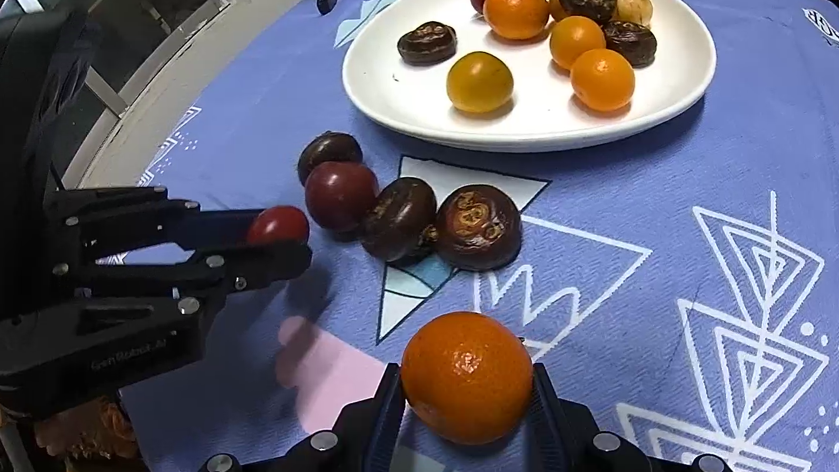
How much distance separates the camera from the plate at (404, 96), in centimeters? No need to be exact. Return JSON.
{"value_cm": 22}
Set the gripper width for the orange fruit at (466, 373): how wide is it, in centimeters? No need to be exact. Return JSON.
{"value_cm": 4}
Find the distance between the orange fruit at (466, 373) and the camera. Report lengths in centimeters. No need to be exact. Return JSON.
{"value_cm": 10}
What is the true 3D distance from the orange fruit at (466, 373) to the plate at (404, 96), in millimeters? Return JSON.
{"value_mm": 194}
